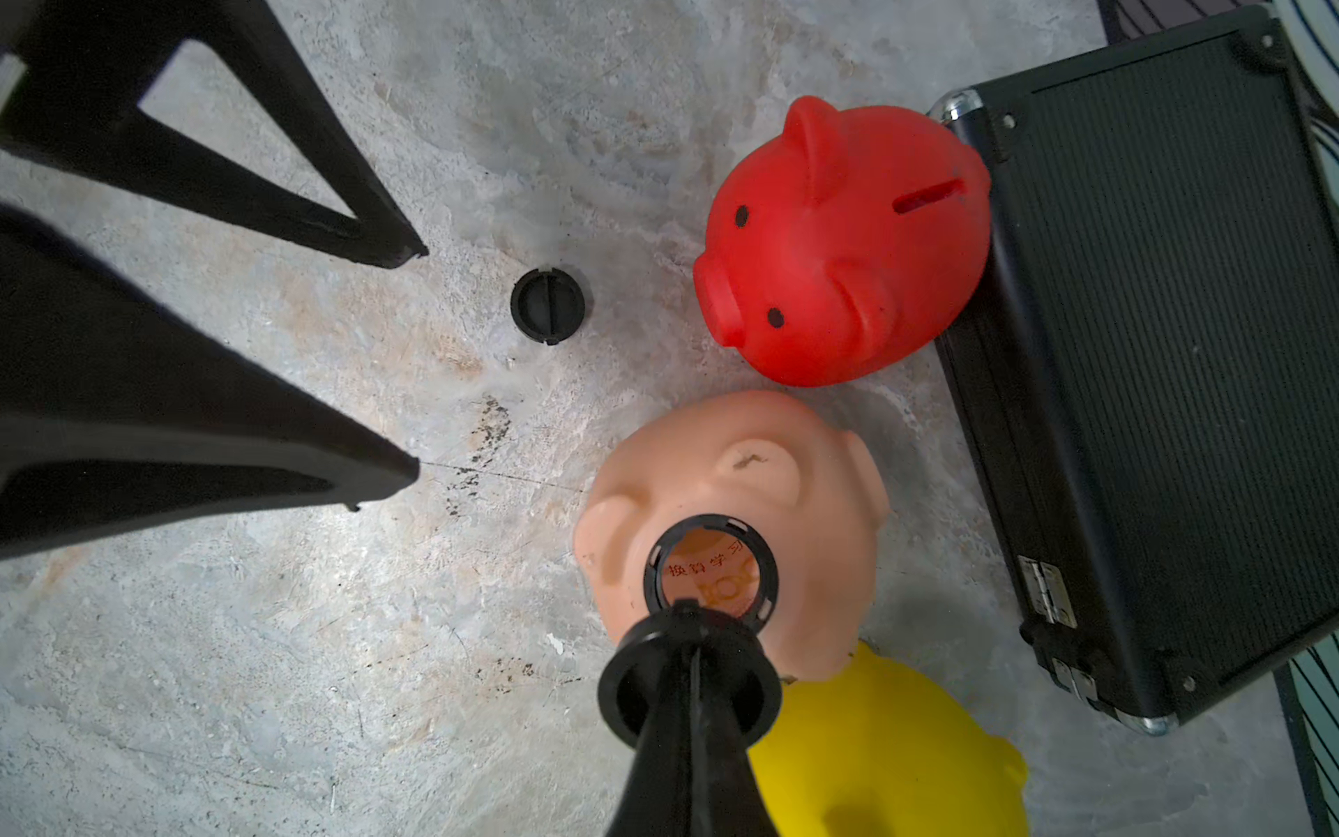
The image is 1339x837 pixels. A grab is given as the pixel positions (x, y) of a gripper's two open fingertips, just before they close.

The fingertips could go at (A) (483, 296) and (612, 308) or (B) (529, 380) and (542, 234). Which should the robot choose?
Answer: B

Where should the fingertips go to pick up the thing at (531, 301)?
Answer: [[497, 335], [599, 283]]

